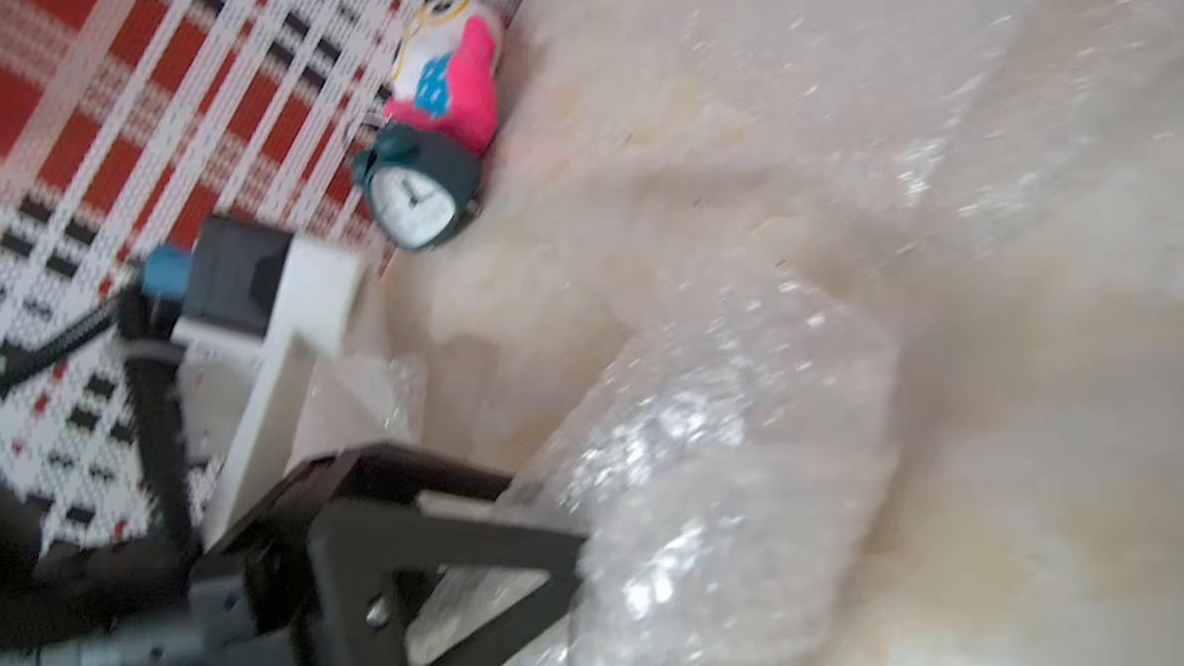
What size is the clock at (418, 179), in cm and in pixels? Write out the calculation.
Physical span ≈ 9.6 cm
Endpoints: (376, 221), (458, 142)
Apparent span = √((458 − 376)² + (221 − 142)²) = 114 px
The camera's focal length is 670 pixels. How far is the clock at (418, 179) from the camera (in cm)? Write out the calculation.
Depth = focal length × physical span ÷ apparent span = 670 × 9.6 ÷ 114 = 56.4 cm
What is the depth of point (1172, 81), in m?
0.21
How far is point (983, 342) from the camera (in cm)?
22.3
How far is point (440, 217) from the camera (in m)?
0.56
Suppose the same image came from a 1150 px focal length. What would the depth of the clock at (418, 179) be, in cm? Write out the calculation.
Depth = focal length × physical span ÷ apparent span = 1150 × 9.6 ÷ 114 = 96.8 cm
